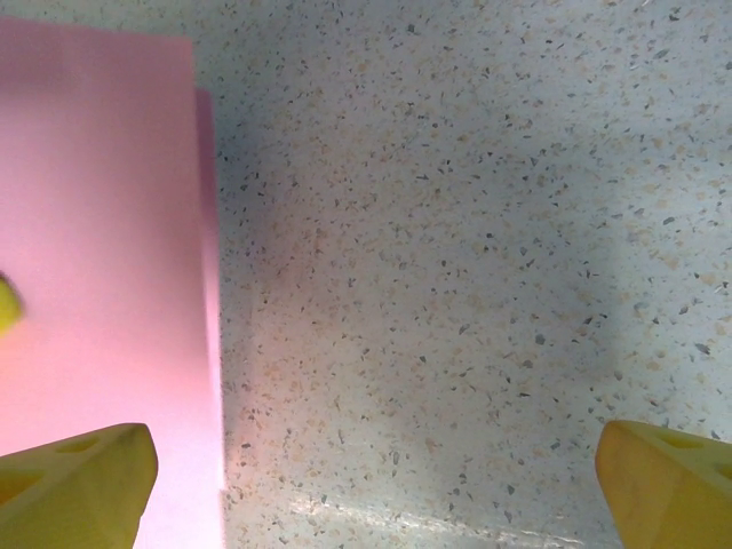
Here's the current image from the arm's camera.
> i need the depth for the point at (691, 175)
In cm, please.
approximately 15.0cm
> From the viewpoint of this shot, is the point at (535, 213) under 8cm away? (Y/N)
N
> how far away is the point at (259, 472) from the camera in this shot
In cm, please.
approximately 21.7cm
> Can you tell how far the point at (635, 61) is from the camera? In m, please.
approximately 0.159m
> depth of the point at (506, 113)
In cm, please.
approximately 17.8cm
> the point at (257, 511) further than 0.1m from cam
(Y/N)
Y
